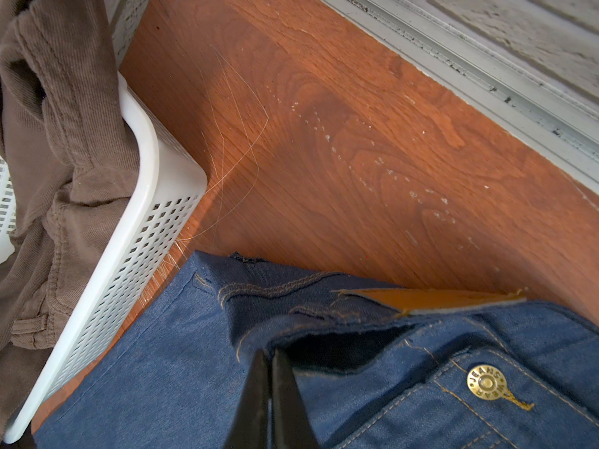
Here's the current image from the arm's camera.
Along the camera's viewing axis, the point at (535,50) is 17.1cm out.
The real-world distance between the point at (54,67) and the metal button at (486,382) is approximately 29.7cm.
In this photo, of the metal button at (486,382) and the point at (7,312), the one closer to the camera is the metal button at (486,382).
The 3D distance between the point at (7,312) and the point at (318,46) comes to 42.6cm.
